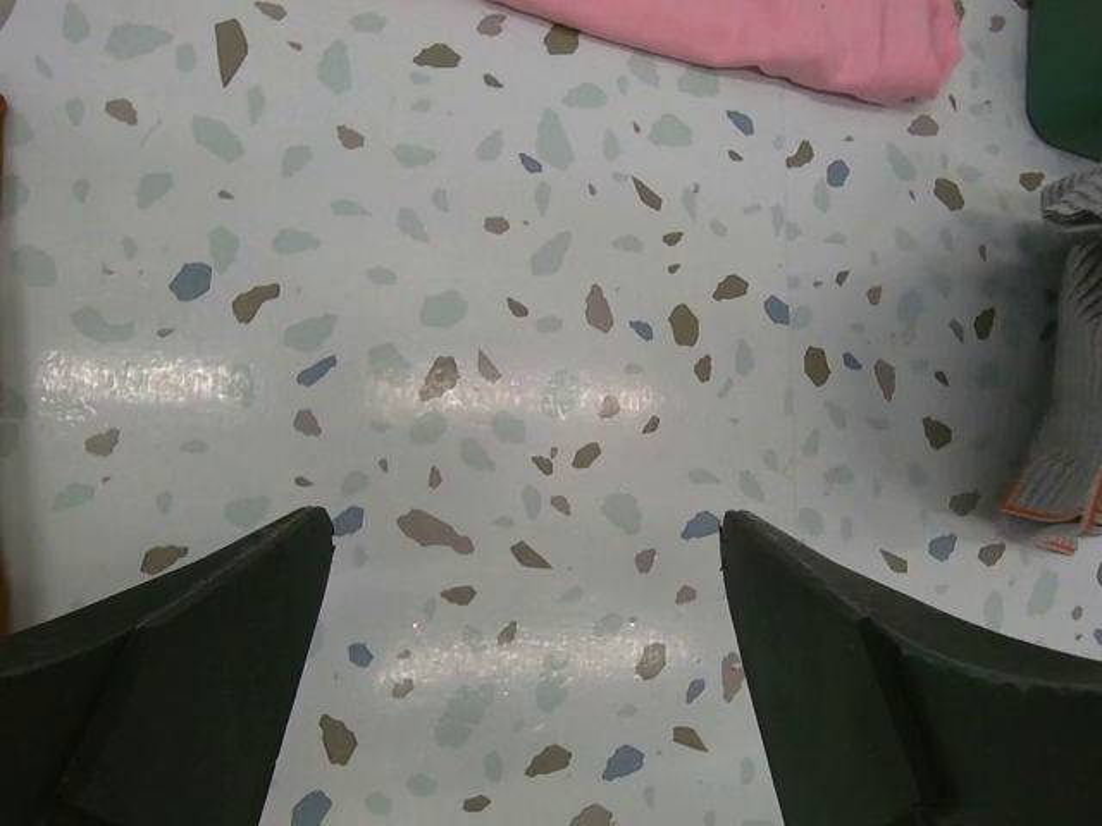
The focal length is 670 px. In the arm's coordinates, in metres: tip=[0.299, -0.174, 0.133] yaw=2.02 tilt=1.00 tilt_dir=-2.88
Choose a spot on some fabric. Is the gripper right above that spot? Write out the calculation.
Fabric: at (870, 50)
Where the gripper would land: (453, 518)
Gap right in the image ≈ 0.191 m
Gap up in the image ≈ 0.223 m
Image right, in the arm's axes = (cos(yaw), sin(yaw)) = (cos(2.02), sin(2.02)) = (-0.434, 0.901)
Image up, in the arm's axes = (-sin(yaw), cos(yaw)) = (-0.901, -0.434)
Move = gap right × image right + gap up × image up = 0.191 × (-0.434, 0.901) + 0.223 × (-0.901, -0.434) = (-0.284, 0.075) m
Goal = tip + move = (0.299, -0.174) + (-0.284, 0.075) = (0.015, -0.099) m
Distance to move = √((-0.284)² + 0.075²) = 0.294 m
Lined up (within 0.02 m)? 0.294 ≥ 0.02, so no
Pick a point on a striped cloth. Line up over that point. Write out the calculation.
Striped cloth: at (1054, 499)
Where the gripper would land: (453, 518)
Gap right in the image ≈ 0.288 m
Gap up in the image ≈ 0.009 m
Image right, in the arm's axes = (cos(yaw), sin(yaw)) = (cos(2.02), sin(2.02)) = (-0.434, 0.901)
Image up, in the arm's axes = (-sin(yaw), cos(yaw)) = (-0.901, -0.434)
Move = gap right × image right + gap up × image up = 0.288 × (-0.434, 0.901) + 0.009 × (-0.901, -0.434) = (-0.133, 0.256) m
Goal = tip + move = (0.299, -0.174) + (-0.133, 0.256) = (0.166, 0.082) m
Distance to move = √((-0.133)² + 0.256²) = 0.288 m
Lined up already (within 0.02 m)? 0.288 ≥ 0.02, so no
